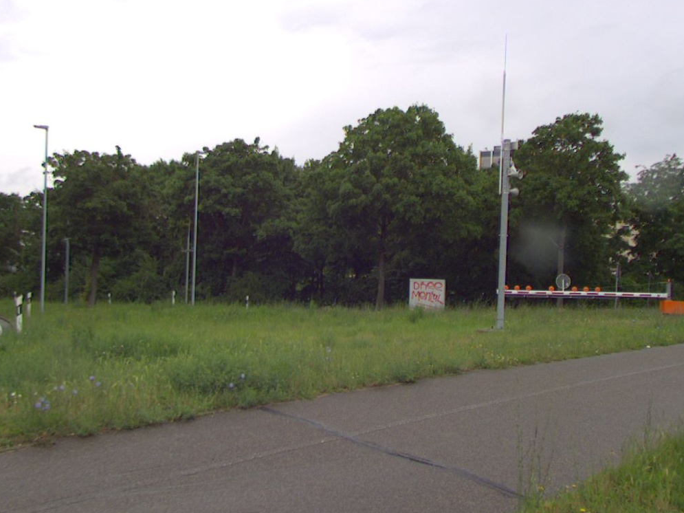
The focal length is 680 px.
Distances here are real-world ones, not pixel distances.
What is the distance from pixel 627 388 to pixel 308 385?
412 cm

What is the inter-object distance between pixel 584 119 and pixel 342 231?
1725 cm

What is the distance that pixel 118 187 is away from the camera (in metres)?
33.6

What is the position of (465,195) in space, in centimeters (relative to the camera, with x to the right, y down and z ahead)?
(698, -336, 4022)

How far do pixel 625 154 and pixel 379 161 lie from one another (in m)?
14.5

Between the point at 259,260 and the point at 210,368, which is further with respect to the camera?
the point at 259,260

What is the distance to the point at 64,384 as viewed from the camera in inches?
266

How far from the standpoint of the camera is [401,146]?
41709 millimetres

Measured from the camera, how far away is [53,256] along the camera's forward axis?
6074cm

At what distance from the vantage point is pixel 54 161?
3516 centimetres

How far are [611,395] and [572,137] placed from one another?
115 ft

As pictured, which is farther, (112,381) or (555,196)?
(555,196)

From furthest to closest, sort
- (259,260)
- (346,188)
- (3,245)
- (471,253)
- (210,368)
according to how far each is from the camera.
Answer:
(3,245)
(259,260)
(471,253)
(346,188)
(210,368)

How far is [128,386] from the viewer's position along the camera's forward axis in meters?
6.98

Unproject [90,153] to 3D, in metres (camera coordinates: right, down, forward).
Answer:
(-14.25, -5.61, 37.66)

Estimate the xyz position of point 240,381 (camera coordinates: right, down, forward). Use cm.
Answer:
(-111, 130, 725)

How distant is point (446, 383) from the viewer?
8577mm

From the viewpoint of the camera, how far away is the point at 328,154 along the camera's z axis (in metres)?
44.6

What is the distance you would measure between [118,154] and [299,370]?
29.3 m

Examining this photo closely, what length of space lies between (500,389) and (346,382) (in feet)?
6.20

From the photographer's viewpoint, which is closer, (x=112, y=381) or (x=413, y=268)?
(x=112, y=381)

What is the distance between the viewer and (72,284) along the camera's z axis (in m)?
56.9

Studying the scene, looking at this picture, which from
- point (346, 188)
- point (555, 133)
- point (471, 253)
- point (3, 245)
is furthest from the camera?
point (3, 245)
